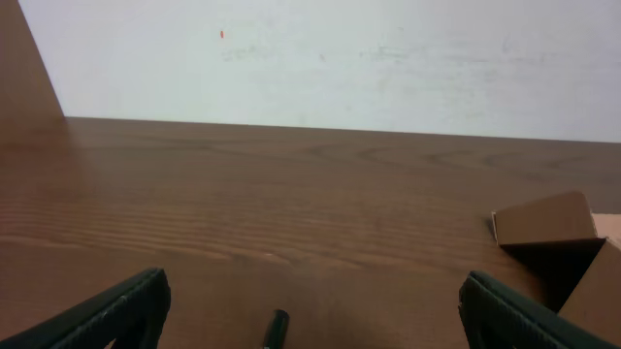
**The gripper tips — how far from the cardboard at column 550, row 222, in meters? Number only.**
0.284

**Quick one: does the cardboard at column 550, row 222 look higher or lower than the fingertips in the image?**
higher

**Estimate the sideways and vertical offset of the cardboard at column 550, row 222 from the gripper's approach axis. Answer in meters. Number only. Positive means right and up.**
[0.214, -0.090]

